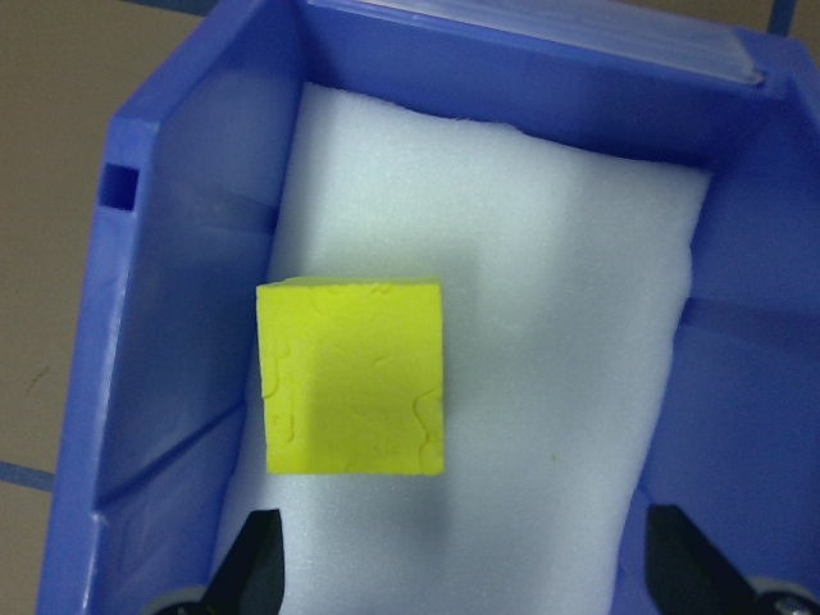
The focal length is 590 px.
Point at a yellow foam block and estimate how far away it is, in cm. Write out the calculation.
Position in the image: (349, 346)
Edges: (350, 279), (350, 472)
Size in the image = 472 - 279 = 193 px
Real size ~ 6.1 cm
Distance from the camera = focal length * real size / size in the image = 590 * 6.1 / 193 = 18.6 cm
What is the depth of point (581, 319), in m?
0.242
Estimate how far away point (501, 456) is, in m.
0.247
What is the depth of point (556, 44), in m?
0.198
